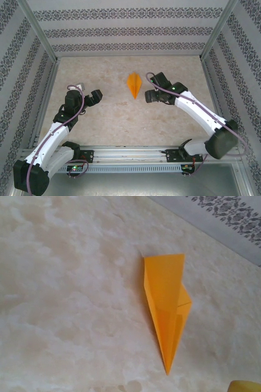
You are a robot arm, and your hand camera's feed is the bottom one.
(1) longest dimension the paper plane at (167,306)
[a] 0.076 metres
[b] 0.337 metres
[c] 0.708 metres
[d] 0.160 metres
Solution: d
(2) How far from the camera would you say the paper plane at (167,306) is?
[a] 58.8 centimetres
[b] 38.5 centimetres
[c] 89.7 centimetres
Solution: b
